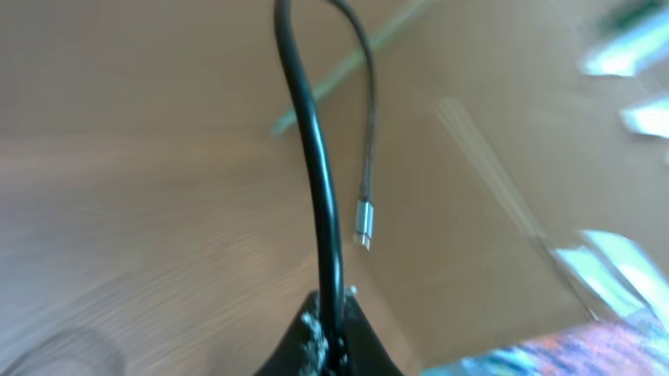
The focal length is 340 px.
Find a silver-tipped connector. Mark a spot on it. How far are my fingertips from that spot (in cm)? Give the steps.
Where the fingertips would meet: pixel (332, 308), depth: about 9.5 cm
Silver-tipped connector: pixel (366, 209), depth: about 96.6 cm
Ahead = object depth - fingertip depth = 96.6 - 9.5 = 87.1 cm
Right of the fingertips: about 8.8 cm
Down from the fingertips: about 2.5 cm
Straight-line distance = sqrt(ahead^2 + right^2 + down^2) = sqrt(87.1^2 + 8.8^2 + 2.5^2) = 87.6 cm
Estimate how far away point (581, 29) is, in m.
0.674
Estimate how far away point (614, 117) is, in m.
0.675
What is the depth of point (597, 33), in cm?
66.4
